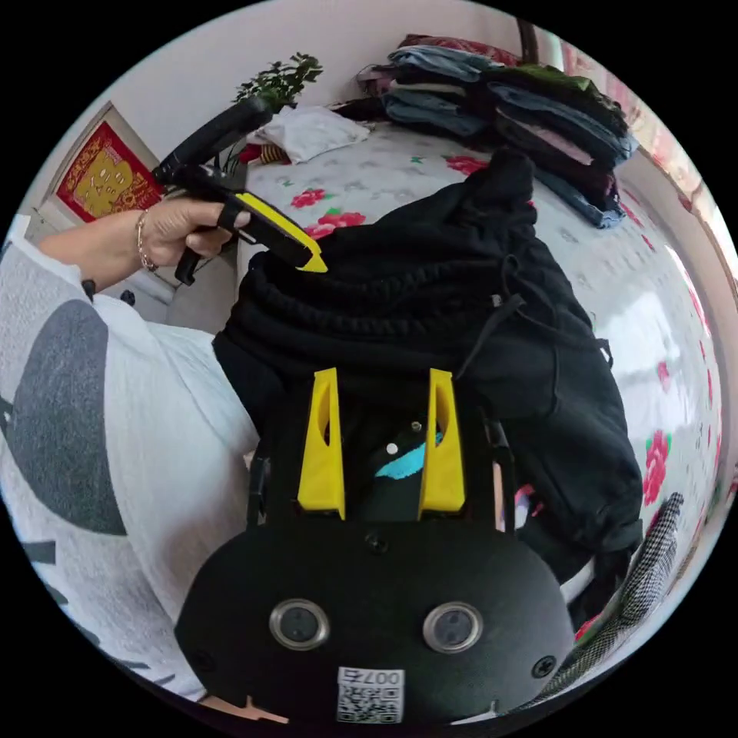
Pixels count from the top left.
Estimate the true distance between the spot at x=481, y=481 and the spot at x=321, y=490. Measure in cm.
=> Approximately 5.3 centimetres.
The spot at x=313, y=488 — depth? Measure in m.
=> Approximately 0.063 metres.
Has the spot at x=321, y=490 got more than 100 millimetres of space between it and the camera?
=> No.
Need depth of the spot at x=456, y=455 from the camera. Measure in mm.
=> Approximately 70 millimetres.
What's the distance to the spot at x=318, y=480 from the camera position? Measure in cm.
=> Approximately 6.5 centimetres.
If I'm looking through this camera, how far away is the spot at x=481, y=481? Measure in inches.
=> Approximately 2.4 inches.
